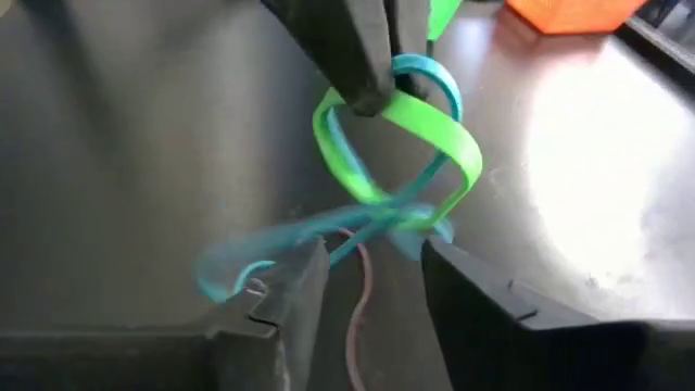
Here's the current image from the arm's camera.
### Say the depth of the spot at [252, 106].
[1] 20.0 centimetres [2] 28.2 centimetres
[2]

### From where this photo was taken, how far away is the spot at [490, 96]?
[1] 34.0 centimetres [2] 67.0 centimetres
[1]

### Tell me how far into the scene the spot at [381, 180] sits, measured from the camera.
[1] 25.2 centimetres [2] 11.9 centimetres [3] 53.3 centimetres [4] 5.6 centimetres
[1]

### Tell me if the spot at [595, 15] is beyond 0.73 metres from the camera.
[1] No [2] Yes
[1]

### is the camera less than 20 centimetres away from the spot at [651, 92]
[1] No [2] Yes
[1]

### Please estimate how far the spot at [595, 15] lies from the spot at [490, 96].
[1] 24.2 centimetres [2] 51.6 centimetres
[1]

